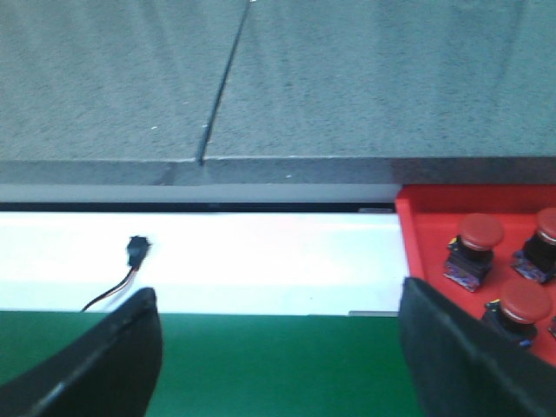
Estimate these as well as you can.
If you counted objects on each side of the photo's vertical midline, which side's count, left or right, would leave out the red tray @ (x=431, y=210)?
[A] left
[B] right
[A] left
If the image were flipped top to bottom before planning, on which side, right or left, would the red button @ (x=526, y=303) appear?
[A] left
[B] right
[B] right
